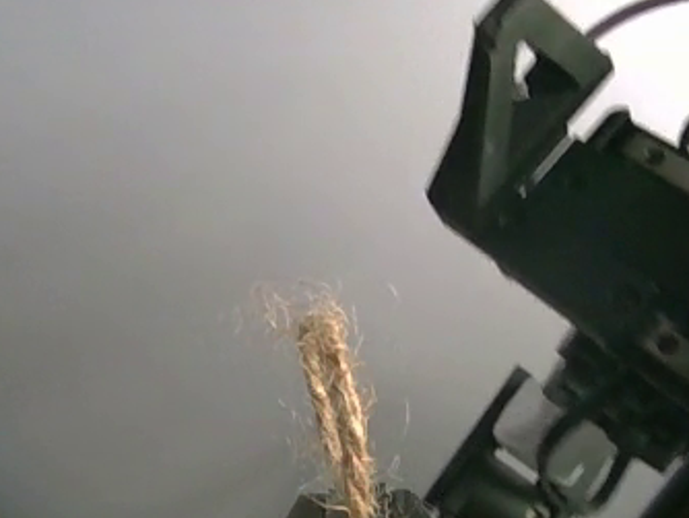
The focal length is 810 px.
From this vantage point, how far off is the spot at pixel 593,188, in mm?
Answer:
About 245 mm
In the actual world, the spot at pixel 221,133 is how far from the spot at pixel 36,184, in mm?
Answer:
About 182 mm
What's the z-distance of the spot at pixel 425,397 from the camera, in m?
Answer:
About 0.76 m
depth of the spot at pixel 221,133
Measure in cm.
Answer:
About 73 cm
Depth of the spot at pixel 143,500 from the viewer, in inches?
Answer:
About 31 in
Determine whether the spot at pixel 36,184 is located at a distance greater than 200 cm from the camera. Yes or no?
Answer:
No
